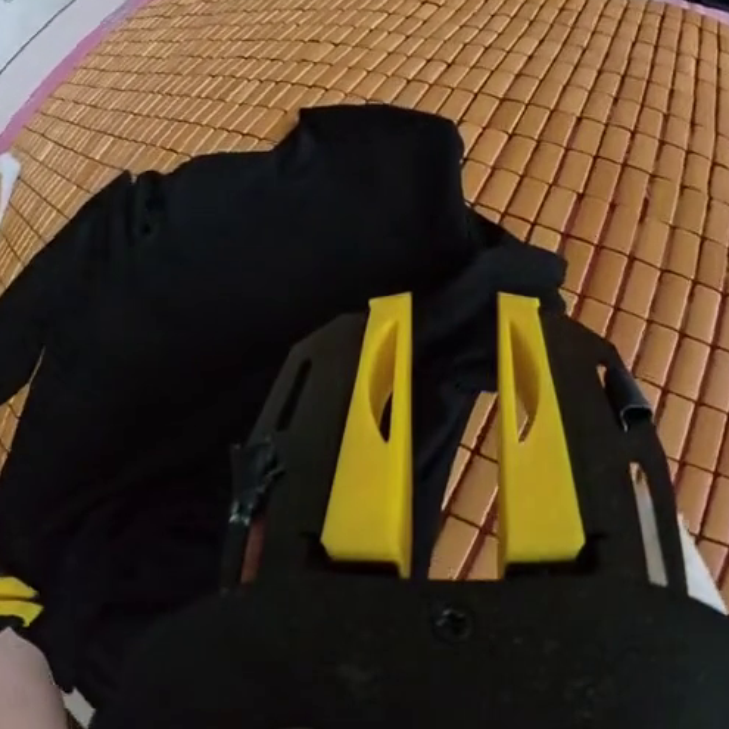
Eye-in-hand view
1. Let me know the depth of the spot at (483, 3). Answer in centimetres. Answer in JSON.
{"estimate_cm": 37.6}
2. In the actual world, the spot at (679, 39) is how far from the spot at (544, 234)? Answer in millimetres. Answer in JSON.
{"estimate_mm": 350}
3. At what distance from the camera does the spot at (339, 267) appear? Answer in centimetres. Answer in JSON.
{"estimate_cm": 29.7}
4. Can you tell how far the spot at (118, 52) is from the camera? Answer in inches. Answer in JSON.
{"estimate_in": 23.9}
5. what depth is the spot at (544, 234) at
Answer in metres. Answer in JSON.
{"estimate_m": 0.269}
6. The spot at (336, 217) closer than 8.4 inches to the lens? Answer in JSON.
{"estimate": false}
